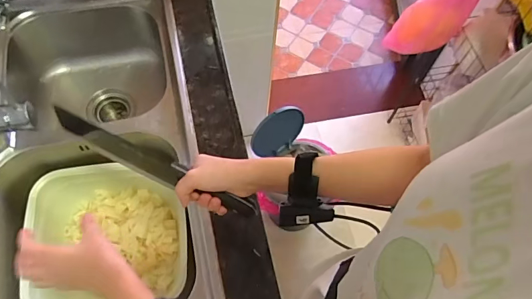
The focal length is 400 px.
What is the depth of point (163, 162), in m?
0.539
